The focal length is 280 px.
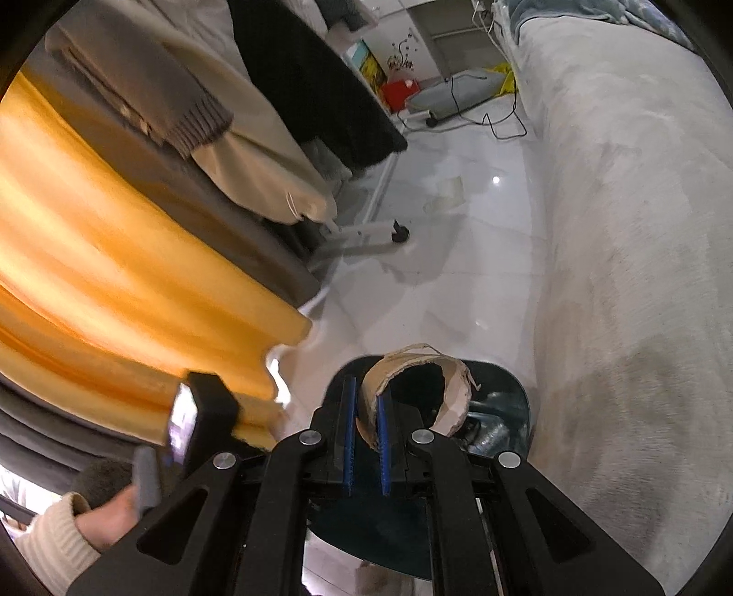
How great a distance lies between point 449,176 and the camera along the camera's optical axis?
79.4 cm

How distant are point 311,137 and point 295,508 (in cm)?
61.5

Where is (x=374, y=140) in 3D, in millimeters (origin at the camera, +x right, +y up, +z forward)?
(16, 308, 448)

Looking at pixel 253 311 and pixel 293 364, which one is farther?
pixel 293 364

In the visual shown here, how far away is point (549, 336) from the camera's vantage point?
0.671 ft

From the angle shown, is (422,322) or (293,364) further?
(293,364)

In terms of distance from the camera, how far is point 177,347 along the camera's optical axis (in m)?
0.486

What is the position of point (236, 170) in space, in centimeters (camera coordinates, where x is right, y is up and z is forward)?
(-23.1, 24.7, 41.9)

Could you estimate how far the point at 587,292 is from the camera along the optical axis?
0.137 meters

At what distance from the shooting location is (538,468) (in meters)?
0.138

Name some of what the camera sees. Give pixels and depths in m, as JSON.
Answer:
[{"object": "caster", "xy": [398, 236], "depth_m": 0.736}, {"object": "bin", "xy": [517, 399], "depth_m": 0.213}]

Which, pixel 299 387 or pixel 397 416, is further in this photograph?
pixel 299 387

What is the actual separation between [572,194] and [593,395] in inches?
6.91

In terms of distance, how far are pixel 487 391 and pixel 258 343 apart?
2.096ft

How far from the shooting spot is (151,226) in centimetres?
38.9

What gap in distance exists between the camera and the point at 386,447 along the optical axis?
8.2cm

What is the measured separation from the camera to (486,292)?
1.880ft

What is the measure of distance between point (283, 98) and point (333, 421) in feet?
1.796
